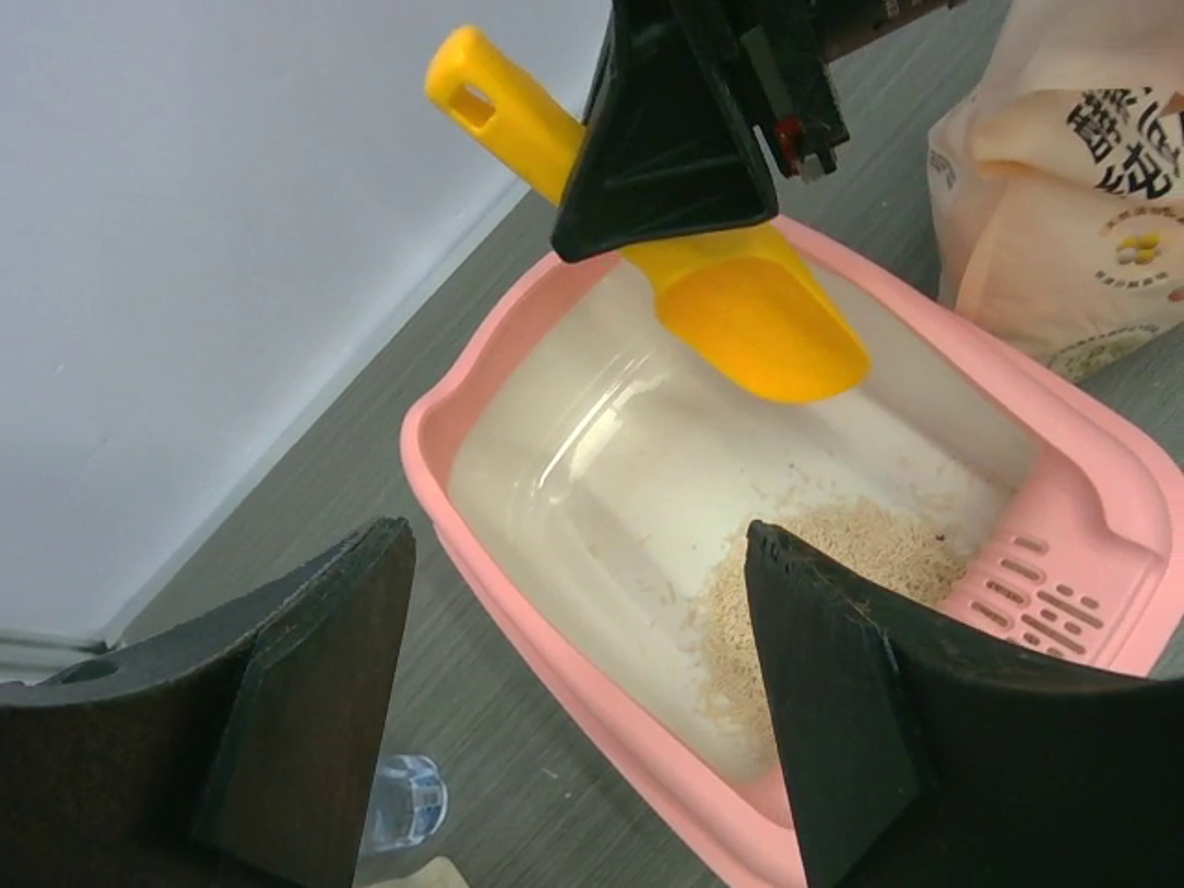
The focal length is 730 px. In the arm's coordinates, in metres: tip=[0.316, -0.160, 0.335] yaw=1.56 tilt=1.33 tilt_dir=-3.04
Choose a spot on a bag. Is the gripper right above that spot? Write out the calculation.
Bag: at (1059, 158)
Where the gripper would land: (802, 689)
Error right in the picture: about 0.144 m
Error up in the picture: about 0.169 m
Picture right, in the arm's axes = (cos(yaw), sin(yaw)) = (cos(1.56), sin(1.56)) = (0.011, 1.000)
Picture up, in the arm's axes = (-sin(yaw), cos(yaw)) = (-1.000, 0.011)
Move = error right * picture right + error up * picture up = 0.144 * (0.011, 1.000) + 0.169 * (-1.000, 0.011) = (-0.167, 0.146) m
New position = tip + move = (0.316, -0.160) + (-0.167, 0.146) = (0.149, -0.014) m
Distance to move = sqrt((-0.167)^2 + 0.146^2) = 0.222 m
Lined up (within 0.02 m)? 0.222 >= 0.02, so no
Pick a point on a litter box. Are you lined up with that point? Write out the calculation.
Litter box: at (585, 463)
Where the gripper would land: (802, 689)
Error right in the picture: about -0.132 m
Error up in the picture: about 0.161 m
Picture right, in the arm's axes = (cos(yaw), sin(yaw)) = (cos(1.56), sin(1.56)) = (0.011, 1.000)
Picture up, in the arm's axes = (-sin(yaw), cos(yaw)) = (-1.000, 0.011)
Move = error right * picture right + error up * picture up = -0.132 * (0.011, 1.000) + 0.161 * (-1.000, 0.011) = (-0.162, -0.130) m
New position = tip + move = (0.316, -0.160) + (-0.162, -0.130) = (0.154, -0.290) m
Distance to move = sqrt((-0.162)^2 + (-0.130)^2) = 0.208 m
Lined up (within 0.02 m)? 0.208 >= 0.02, so no
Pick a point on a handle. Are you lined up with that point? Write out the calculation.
Handle: at (474, 84)
Where the gripper would land: (802, 689)
Error right in the picture: about -0.036 m
Error up in the picture: about 0.150 m
Picture right, in the arm's axes = (cos(yaw), sin(yaw)) = (cos(1.56), sin(1.56)) = (0.011, 1.000)
Picture up, in the arm's axes = (-sin(yaw), cos(yaw)) = (-1.000, 0.011)
Move = error right * picture right + error up * picture up = -0.036 * (0.011, 1.000) + 0.150 * (-1.000, 0.011) = (-0.150, -0.034) m
New position = tip + move = (0.316, -0.160) + (-0.150, -0.034) = (0.166, -0.194) m
Distance to move = sqrt((-0.150)^2 + (-0.034)^2) = 0.154 m
Lined up (within 0.02 m)? 0.154 >= 0.02, so no
